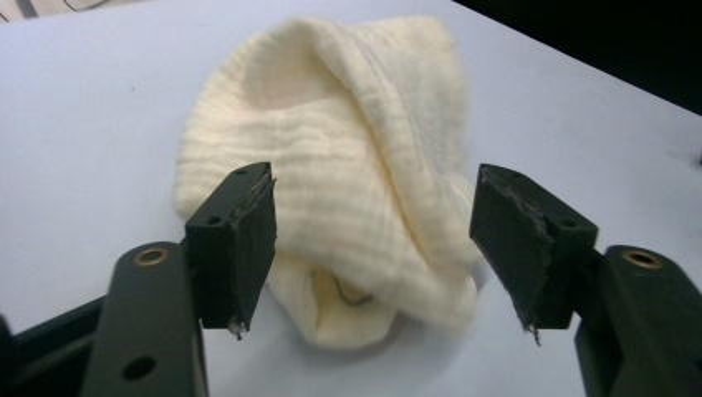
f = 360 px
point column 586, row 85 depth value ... 317 millimetres
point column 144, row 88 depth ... 235 millimetres
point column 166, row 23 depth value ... 295 millimetres
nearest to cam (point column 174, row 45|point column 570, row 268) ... point column 570, row 268
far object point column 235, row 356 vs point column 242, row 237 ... point column 235, row 356
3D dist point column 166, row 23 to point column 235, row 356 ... 282 millimetres
